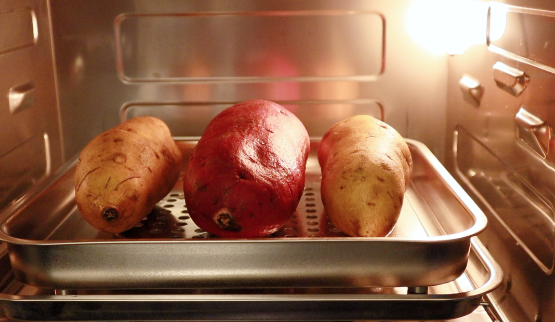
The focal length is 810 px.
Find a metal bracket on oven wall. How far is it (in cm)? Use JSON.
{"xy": [533, 132], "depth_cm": 53.3}
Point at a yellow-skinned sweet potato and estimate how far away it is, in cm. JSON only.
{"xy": [364, 175], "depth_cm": 53.7}
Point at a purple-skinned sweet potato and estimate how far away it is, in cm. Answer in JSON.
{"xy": [247, 171], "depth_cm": 53.0}
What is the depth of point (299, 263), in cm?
49.0
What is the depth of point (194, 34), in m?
0.700
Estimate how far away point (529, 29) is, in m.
0.541
